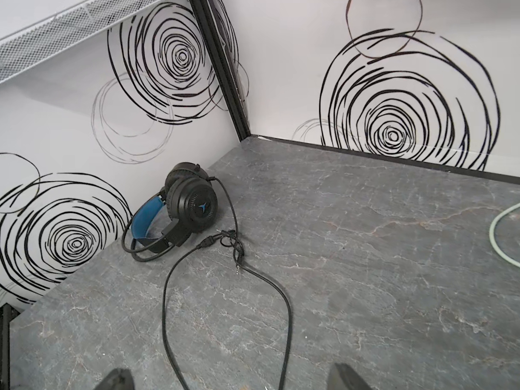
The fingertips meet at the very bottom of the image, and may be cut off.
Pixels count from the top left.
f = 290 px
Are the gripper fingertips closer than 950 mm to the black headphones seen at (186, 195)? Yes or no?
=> yes
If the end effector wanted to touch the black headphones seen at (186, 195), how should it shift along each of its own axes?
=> 73 mm left, 113 mm down, 415 mm forward
